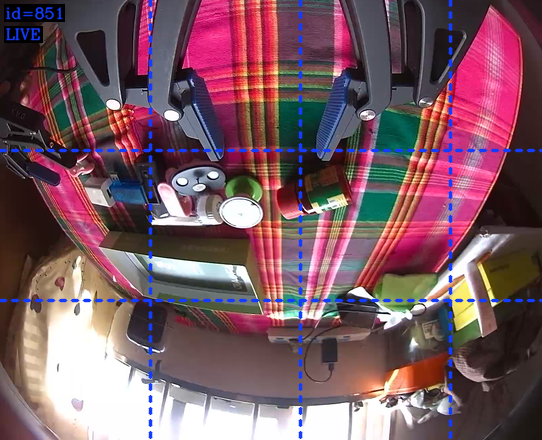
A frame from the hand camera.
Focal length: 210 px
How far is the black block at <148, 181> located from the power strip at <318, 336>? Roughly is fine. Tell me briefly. roughly 477 millimeters
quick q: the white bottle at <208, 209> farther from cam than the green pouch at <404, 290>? No
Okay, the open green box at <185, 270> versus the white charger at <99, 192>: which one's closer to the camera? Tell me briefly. That's the white charger.
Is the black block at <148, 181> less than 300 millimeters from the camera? Yes
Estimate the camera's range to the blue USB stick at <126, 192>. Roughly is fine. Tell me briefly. It's about 183 millimeters away.
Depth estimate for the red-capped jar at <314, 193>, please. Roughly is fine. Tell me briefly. Close to 148 millimeters.
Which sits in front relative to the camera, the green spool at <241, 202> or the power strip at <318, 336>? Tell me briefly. Pretty sure it's the green spool.
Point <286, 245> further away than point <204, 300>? No
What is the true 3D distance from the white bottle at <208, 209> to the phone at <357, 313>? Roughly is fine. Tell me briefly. ~309 millimeters
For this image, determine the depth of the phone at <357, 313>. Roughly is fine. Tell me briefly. 315 millimeters.
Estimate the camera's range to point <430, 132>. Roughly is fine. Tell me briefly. Roughly 128 millimeters.
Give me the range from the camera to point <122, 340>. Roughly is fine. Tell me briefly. Maybe 477 millimeters.
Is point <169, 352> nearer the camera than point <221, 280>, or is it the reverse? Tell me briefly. point <221, 280>
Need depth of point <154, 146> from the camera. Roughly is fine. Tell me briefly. The depth is 161 millimeters.
